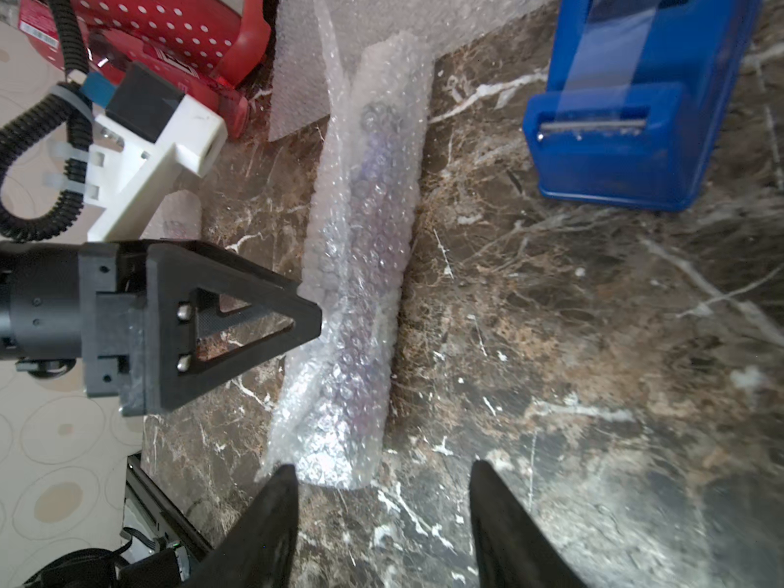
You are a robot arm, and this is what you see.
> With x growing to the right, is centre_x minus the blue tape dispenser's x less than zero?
yes
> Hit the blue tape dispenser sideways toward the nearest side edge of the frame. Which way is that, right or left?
right
